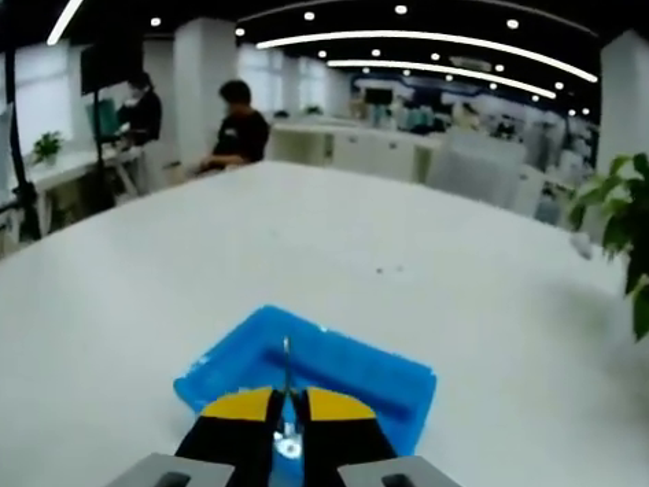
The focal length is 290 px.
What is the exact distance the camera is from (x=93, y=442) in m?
0.147

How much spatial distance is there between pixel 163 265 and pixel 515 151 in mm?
1472

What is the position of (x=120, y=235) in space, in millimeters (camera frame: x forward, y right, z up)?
(504, -429, 18)

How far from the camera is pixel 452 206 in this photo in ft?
2.549

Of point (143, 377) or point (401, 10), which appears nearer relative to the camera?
point (143, 377)

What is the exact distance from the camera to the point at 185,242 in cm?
49.6

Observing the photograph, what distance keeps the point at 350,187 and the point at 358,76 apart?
551.3cm

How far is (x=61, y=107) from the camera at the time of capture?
2350 mm

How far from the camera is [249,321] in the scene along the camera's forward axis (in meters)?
0.254

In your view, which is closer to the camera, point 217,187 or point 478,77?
point 217,187

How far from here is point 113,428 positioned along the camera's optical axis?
0.549 ft

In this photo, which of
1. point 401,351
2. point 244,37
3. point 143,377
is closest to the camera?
point 143,377

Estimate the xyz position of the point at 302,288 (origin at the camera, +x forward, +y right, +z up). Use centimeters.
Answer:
(39.7, -3.0, -6.3)

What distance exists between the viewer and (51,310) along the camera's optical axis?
274 mm

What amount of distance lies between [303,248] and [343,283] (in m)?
0.115

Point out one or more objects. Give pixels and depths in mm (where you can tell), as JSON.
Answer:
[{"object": "tweezers", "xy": [288, 373]}, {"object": "container", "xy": [360, 375], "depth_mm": 242}]

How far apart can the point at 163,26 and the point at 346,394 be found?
483.2cm

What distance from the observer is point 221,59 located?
321.0cm
